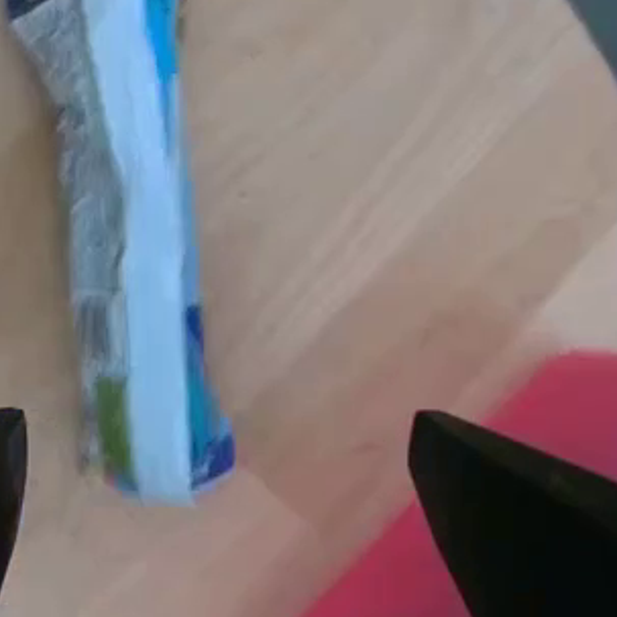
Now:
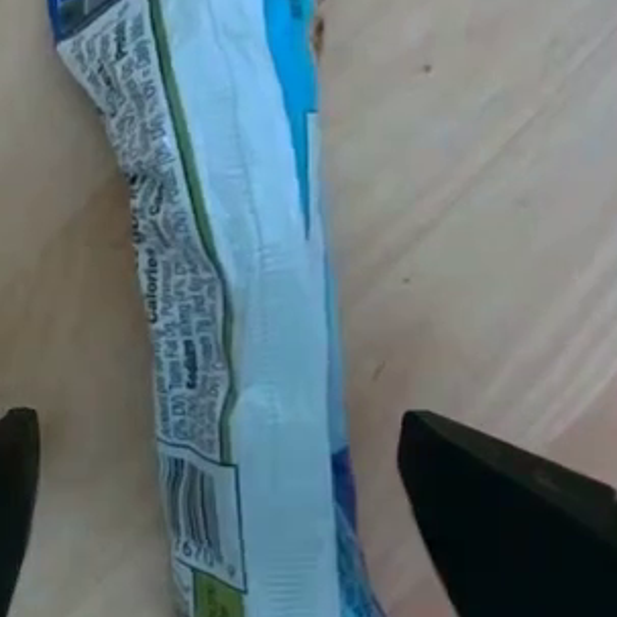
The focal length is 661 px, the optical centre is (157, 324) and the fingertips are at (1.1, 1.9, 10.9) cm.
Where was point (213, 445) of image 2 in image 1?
[108, 284]
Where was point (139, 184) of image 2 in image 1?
[66, 112]
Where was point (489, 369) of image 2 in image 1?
[298, 258]
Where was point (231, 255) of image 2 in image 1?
[122, 160]
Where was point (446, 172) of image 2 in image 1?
[269, 122]
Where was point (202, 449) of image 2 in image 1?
[102, 287]
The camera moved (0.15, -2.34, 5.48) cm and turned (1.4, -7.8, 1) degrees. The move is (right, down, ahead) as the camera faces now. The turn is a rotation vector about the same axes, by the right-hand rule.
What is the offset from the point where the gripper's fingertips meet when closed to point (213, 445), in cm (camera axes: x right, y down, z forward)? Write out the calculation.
Same point in image 1: (108, 284)
Lens distortion: small
With the camera's turn undone = (108, 284) rotated by (-1.4, 7.8, -1) degrees = (198, 300)
Parallax in y = 300 - 445 = -145 px
Pixels from centre = 300 - 324 = -24 px
Depth = (focal length × move down - pixels from centre × move ahead) / parallax = (661 × (-2.34) - (-24) × 5.48) / (-145) = (-1546.74 - (-131.52)) / (-145) = -1415.22 / (-145) = 9.8 cm
Right of the camera = (x - centre x) × depth / focal length = (213 - 157) × 9.8 / 661 = 0.8 cm
Down from the camera = (y - centre y) × depth / focal length = (445 - 324) × 9.8 / 661 = 1.8 cm
Offset = (right, down, depth) - fingertips = (0.8, 1.8, 9.8) - (1.1, 1.9, 10.9) = (-0.3, -0.1, -1.1) cm
Between the fingers? yes
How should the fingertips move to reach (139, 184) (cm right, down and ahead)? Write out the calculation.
Same point in image 1: (66, 112)
Lens distortion: small
With the camera's turn undone = (66, 112) rotated by (-1.4, 7.8, -1) degrees = (153, 132)
Parallax in y = 132 - 184 = -52 px
Pixels from centre = 132 - 324 = -192 px
Depth = (focal length × move down - pixels from centre × move ahead) / parallax = (661 × (-2.34) - (-192) × 5.48) / (-52) = (-1546.74 - (-1052.16)) / (-52) = -494.58 / (-52) = 9.5 cm
Right of the camera = (x - centre x) × depth / focal length = (139 - 157) × 9.5 / 661 = -0.3 cm
Down from the camera = (y - centre y) × depth / focal length = (184 - 324) × 9.5 / 661 = -2.0 cm
Offset = (right, down, depth) - fingertips = (-0.3, -2.0, 9.5) - (1.1, 1.9, 10.9) = (-1.4, -3.9, -1.4) cm
Between the fingers? no
